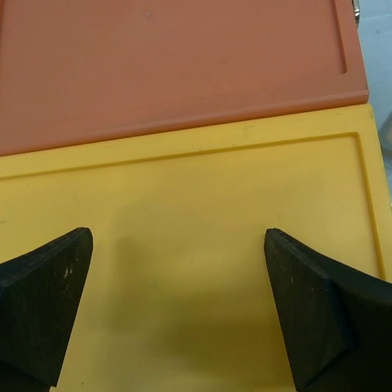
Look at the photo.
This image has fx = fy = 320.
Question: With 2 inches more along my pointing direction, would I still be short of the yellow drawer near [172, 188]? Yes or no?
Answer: no

